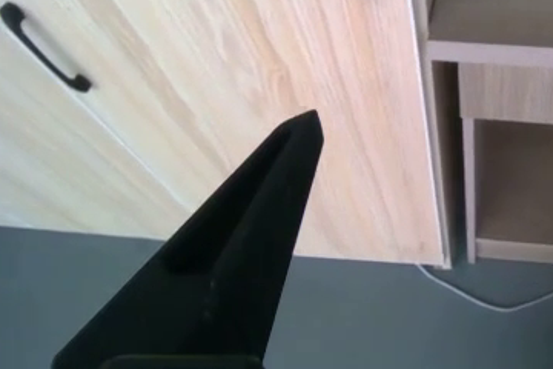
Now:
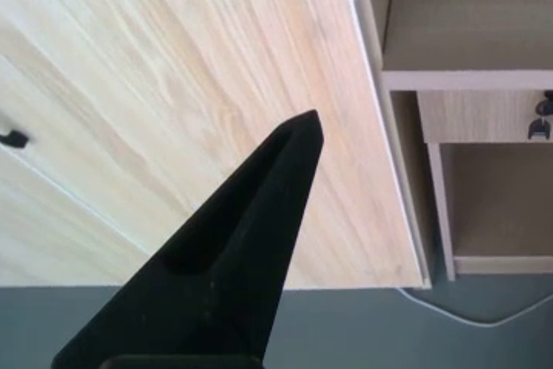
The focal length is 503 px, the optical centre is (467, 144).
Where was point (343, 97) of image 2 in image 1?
[387, 64]
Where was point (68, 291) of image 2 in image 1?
[107, 241]
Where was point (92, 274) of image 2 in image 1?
[134, 227]
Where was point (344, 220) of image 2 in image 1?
[375, 189]
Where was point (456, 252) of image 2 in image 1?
[479, 235]
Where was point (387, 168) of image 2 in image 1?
[422, 139]
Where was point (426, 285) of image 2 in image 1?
[446, 265]
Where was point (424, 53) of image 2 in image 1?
[469, 26]
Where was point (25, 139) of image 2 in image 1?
[88, 84]
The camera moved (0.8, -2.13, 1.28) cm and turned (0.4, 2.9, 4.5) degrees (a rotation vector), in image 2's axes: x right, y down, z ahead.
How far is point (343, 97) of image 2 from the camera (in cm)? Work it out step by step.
Same point in image 1: (387, 64)
Lens distortion: small
Without the rotation = (387, 64) rotated by (-0.4, -2.9, -4.5) degrees = (355, 74)
Disparity in y = 74 − 97 = -23 px
Pixels from centre = 74 − 144 = -70 px
Depth = (focal length × move down − pixels from centre × move ahead) ÷ disparity = (503 × (-2.13) − (-70) × 1.28) ÷ (-23) = (-1071.39 − (-89.6)) ÷ (-23) = -981.79 ÷ (-23) = 42.7 cm
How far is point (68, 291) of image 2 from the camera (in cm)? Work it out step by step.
Same point in image 1: (107, 241)
Lens distortion: too large to triangulate
Estimated depth ≈ 97.0 cm
